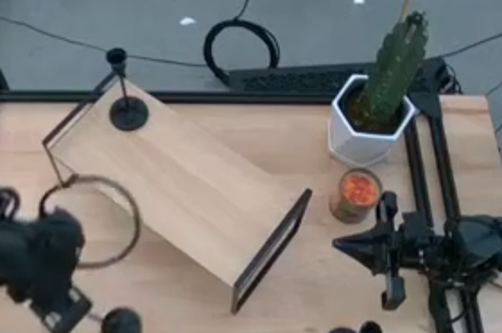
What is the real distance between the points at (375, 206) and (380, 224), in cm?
7.9
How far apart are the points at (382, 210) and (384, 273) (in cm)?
10.5
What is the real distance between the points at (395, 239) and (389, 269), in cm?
5.9
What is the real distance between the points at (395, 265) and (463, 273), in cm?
10.9
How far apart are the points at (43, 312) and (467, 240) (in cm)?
56.1
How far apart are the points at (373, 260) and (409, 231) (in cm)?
8.9
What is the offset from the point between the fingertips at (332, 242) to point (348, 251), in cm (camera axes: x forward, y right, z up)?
-0.7, 2.3, -1.3
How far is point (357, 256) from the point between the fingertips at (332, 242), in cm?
4.4
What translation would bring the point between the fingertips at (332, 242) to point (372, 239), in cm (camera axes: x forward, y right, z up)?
-1.1, 5.7, 0.7
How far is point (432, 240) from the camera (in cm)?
85.3
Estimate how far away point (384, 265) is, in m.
0.847
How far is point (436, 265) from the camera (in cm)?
84.8
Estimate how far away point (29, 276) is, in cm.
54.9
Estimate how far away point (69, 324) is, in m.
0.622
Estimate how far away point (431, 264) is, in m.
0.848
